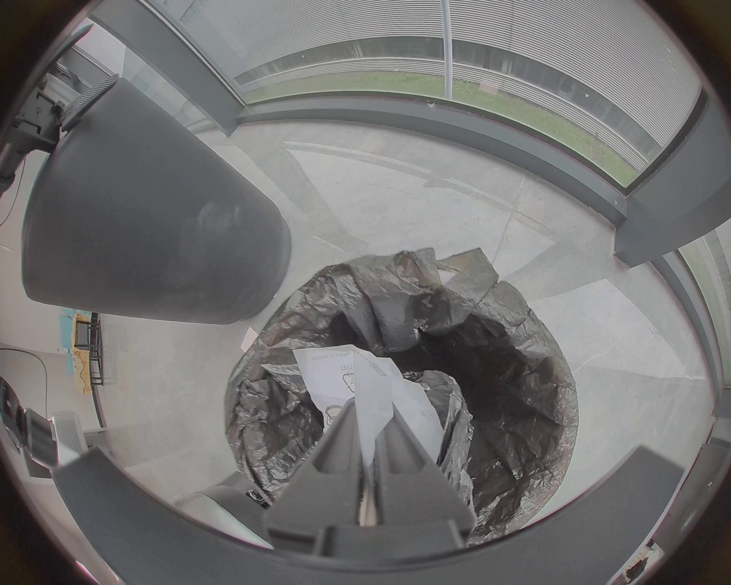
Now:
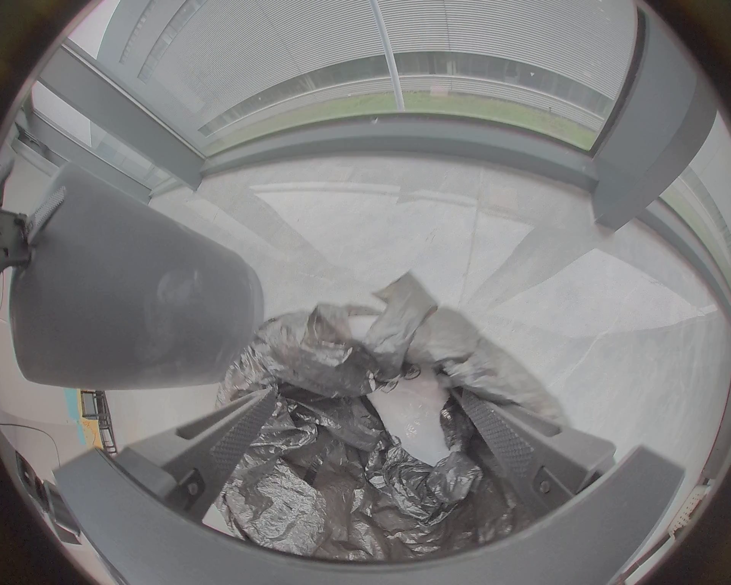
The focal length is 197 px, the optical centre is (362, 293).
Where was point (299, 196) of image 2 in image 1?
[339, 160]
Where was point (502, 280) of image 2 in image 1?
[520, 282]
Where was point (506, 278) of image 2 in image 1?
[524, 281]
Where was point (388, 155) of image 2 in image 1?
[436, 141]
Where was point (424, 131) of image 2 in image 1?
[476, 127]
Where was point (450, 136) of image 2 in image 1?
[500, 139]
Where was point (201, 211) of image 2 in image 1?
[230, 158]
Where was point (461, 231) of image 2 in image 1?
[492, 229]
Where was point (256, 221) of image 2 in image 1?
[289, 177]
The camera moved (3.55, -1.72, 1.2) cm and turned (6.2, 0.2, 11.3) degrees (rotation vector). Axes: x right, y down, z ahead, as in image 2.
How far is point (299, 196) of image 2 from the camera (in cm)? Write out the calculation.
Match in image 1: (339, 160)
Lens distortion: too large to triangulate
Depth ~ 39.2 cm
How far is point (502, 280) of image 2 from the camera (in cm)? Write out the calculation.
Match in image 1: (520, 282)
Lens distortion: too large to triangulate
Depth ~ 23.8 cm
